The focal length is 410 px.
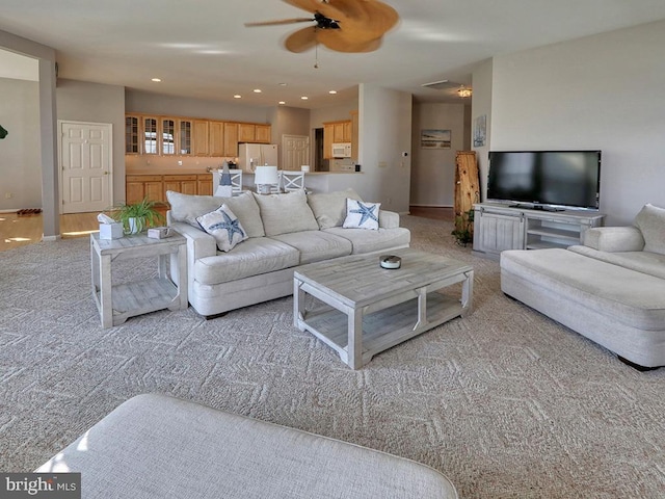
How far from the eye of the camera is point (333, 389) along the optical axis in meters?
2.22

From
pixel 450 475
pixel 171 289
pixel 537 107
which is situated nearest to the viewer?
pixel 450 475

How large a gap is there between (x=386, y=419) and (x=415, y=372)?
510mm

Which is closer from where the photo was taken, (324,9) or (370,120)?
(324,9)

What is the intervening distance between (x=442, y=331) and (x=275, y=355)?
4.02 feet

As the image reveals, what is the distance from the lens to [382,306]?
2545 mm

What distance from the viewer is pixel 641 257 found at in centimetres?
341

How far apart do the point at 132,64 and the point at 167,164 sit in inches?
142

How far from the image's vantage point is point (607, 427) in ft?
6.28

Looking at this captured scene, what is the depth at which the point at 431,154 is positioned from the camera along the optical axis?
1066cm

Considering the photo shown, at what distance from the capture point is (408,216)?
889 cm

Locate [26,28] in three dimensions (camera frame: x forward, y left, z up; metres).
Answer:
(4.91, 3.65, 2.63)

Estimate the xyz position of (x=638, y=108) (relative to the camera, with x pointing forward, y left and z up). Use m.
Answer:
(4.51, -3.36, 1.54)

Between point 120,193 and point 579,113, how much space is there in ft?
27.8

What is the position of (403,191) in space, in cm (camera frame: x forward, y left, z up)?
(905, -157, 127)

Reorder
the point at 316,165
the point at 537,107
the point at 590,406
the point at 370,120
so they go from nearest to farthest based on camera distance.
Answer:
1. the point at 590,406
2. the point at 537,107
3. the point at 370,120
4. the point at 316,165

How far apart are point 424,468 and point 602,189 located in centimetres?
498

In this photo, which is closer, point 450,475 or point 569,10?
point 450,475

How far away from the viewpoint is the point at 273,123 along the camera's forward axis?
1112 centimetres

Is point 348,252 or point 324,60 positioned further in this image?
point 324,60

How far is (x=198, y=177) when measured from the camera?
9.98m

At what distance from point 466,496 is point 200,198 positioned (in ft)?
10.2

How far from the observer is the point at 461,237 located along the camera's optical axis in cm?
603
